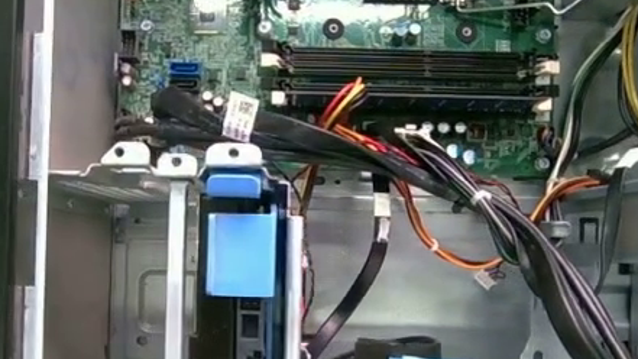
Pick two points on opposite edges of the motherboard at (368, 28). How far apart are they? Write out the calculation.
Real size ≈ 24.4 cm
Opposite edges: (122, 28), (554, 28)
Size in pixels = 554 - 122 = 432 px
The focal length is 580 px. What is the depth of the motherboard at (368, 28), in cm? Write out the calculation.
Distance from the camera = focal length · real size / size in pixels = 580 · 24.4 / 432 = 32.8 cm
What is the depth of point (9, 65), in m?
0.166
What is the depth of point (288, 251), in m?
0.192
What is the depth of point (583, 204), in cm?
28.0
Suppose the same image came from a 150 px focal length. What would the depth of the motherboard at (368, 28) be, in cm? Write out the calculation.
Distance from the camera = focal length · real size / size in pixels = 150 · 24.4 / 432 = 8.5 cm
